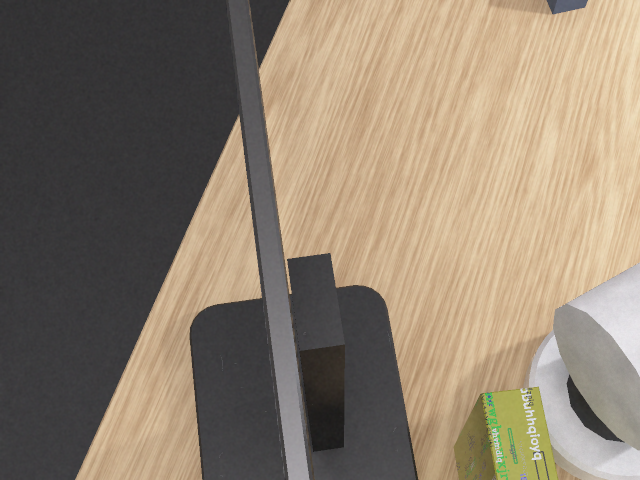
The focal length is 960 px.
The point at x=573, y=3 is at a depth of 94 centimetres.
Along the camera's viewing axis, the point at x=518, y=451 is 61 centimetres out.
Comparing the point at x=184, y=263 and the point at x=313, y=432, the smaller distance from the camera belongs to the point at x=313, y=432.
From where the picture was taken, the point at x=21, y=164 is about 164 centimetres away.
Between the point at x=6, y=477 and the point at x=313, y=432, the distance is 87 centimetres.
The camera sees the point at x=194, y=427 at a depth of 79 centimetres.
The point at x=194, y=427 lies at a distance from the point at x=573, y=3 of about 54 centimetres.
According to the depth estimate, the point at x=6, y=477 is 142 centimetres from the camera.
